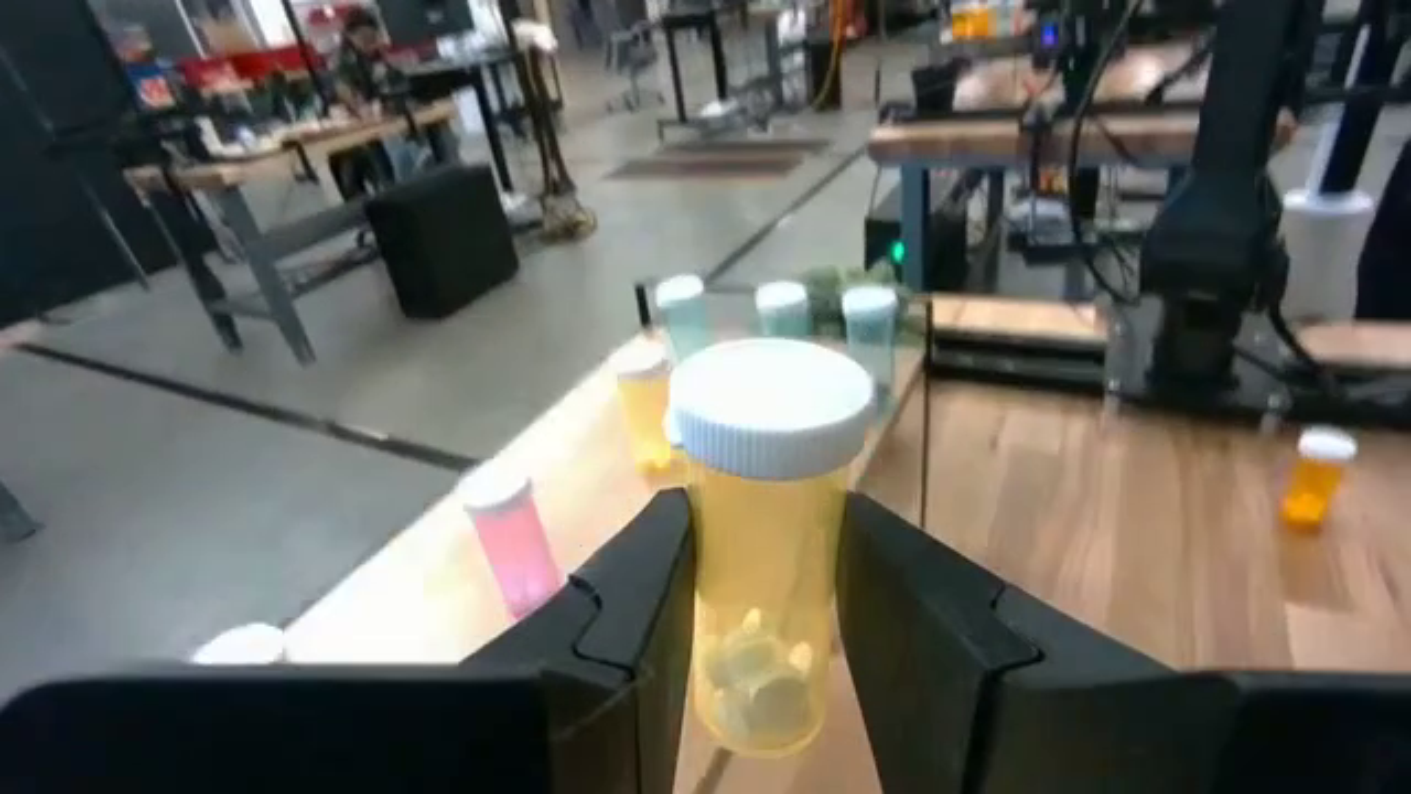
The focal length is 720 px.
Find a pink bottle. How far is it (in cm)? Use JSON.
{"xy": [497, 495], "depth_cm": 25.7}
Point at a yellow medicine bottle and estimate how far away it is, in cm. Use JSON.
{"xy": [772, 395], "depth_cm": 9.1}
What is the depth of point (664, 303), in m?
0.398
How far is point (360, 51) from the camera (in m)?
3.620
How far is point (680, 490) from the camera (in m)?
0.104
